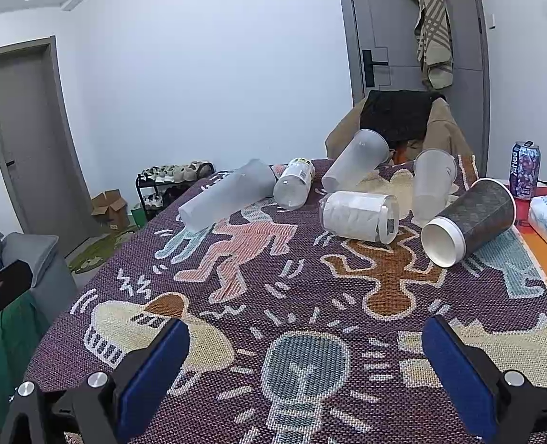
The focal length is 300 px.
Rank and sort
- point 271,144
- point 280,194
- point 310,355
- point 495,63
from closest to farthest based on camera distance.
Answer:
1. point 310,355
2. point 280,194
3. point 495,63
4. point 271,144

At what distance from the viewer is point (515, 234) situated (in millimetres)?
338

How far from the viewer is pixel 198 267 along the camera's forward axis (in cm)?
42.0

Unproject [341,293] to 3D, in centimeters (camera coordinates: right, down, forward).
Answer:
(7.6, 8.1, 32.0)

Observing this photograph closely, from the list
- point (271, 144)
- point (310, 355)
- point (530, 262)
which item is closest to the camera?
point (310, 355)

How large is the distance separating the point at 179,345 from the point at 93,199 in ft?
9.856

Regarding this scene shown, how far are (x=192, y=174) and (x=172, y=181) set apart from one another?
7.25 inches

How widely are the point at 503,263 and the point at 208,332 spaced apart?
37.2cm

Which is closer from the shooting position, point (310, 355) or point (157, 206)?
point (310, 355)

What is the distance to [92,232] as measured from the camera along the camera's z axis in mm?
2570

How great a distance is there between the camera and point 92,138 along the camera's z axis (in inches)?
90.65

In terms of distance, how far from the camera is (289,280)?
0.354 m

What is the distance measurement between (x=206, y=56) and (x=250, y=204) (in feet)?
5.418

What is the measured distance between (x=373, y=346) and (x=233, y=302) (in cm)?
17.0

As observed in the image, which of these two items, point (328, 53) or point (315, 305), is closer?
point (315, 305)

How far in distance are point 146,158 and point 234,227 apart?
2082mm

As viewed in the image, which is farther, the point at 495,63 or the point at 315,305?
the point at 495,63

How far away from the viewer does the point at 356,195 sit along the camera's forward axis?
1.284 ft

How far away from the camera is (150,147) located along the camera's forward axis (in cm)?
219.7

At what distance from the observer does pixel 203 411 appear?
0.212 m

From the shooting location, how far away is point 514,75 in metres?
0.985

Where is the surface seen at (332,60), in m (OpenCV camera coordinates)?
(0.337, -0.989, 1.573)

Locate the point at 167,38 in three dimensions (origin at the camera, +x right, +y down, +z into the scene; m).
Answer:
(-0.799, -1.323, 1.736)
